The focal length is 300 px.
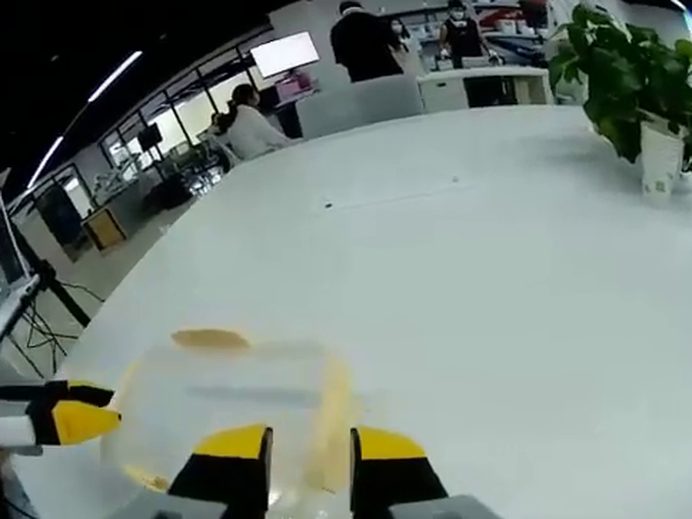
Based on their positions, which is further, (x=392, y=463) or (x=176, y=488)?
(x=392, y=463)

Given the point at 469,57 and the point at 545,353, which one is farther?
the point at 469,57

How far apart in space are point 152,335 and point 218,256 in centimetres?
17.2

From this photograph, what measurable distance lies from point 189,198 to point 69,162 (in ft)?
9.54

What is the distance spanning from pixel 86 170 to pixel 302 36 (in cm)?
473.5

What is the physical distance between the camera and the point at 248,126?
1971 mm

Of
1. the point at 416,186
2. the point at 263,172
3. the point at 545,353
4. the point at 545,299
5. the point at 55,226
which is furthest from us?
the point at 55,226

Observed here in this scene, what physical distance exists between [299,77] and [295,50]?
0.895 feet

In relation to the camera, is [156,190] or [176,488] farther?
[156,190]

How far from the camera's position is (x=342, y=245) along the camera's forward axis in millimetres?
377

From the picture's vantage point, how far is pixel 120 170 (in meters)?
3.89

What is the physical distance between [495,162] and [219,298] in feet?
1.62

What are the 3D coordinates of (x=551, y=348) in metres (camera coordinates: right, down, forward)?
(0.160, 0.063, 0.185)

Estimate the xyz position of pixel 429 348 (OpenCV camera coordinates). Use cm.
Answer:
(6.7, 6.8, 22.2)

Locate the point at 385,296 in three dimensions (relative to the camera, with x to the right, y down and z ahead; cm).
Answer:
(3.8, 3.5, 28.3)

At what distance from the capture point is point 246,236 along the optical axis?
0.49m

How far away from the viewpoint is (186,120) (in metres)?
4.12

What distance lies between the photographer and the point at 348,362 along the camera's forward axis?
23.2 centimetres

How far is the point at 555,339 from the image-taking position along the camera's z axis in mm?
188

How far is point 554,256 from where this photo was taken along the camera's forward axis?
0.841 ft

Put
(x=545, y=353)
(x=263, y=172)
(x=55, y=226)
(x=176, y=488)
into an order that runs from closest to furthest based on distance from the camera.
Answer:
(x=176, y=488), (x=545, y=353), (x=263, y=172), (x=55, y=226)

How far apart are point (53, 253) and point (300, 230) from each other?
567.6 cm

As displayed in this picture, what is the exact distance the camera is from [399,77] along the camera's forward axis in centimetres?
85.4
